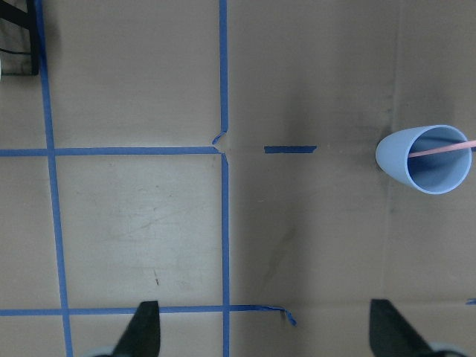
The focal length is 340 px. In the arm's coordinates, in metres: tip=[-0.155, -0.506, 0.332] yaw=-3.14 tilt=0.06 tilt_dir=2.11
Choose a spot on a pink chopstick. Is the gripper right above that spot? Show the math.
Pink chopstick: pixel (425, 152)
Going straight down, the gripper lands at: (241, 183)
Error right in the image ≈ 0.233 m
Error up in the image ≈ 0.046 m
Image right, in the arm's axes = (cos(yaw), sin(yaw)) = (cos(-3.14), sin(-3.14)) = (-1.000, -0.002)
Image up, in the arm's axes = (-sin(yaw), cos(yaw)) = (0.002, -1.000)
Move = error right × image right + error up × image up = 0.233 × (-1.000, -0.002) + 0.046 × (0.002, -1.000) = (-0.233, -0.046) m
Target = tip + move = (-0.155, -0.506) + (-0.233, -0.046) = (-0.388, -0.552) m
Length of the move = √((-0.233)² + (-0.046)²) = 0.237 m
Lined up (within 0.02 m)? 0.237 ≥ 0.02, so no
